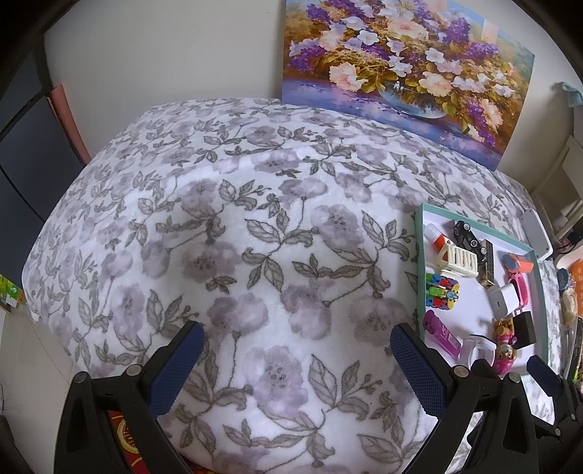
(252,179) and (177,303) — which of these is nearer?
(177,303)

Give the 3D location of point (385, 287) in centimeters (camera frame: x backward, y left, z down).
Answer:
(-24.1, -10.4, 3.5)

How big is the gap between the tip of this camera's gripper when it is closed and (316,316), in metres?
0.10

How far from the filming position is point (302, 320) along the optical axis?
8.80 inches

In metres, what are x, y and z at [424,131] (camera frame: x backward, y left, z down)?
(-0.398, -0.301, -0.292)

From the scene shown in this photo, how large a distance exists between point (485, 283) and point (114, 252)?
1.776ft

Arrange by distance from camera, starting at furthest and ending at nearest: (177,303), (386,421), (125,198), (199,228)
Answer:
(125,198) > (199,228) > (177,303) > (386,421)

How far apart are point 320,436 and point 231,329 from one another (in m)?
0.14

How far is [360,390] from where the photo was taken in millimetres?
187

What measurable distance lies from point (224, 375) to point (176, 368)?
0.453 feet

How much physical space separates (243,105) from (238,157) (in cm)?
25.4

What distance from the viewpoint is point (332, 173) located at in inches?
12.88

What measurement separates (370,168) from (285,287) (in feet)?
0.81

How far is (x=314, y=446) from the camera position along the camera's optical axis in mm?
158

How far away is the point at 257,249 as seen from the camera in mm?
262

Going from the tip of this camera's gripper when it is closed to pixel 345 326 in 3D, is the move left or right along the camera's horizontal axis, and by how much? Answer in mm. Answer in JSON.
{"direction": "right", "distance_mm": 53}

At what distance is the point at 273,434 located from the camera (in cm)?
16.4

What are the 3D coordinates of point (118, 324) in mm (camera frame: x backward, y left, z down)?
(-207, 221, 85)

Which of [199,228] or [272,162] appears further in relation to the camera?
[272,162]

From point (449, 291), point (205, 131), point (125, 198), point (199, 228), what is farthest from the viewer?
point (205, 131)

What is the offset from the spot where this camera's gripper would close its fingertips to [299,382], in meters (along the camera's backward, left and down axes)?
(-0.062, -0.005, 0.086)

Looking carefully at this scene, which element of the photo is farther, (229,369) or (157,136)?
(157,136)

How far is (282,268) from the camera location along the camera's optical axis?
0.25 metres

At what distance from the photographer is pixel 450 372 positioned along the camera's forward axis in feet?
0.21

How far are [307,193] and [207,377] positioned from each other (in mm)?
264

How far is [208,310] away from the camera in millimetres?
225

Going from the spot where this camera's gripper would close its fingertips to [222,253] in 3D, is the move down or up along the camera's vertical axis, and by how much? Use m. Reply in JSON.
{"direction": "up", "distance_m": 0.038}
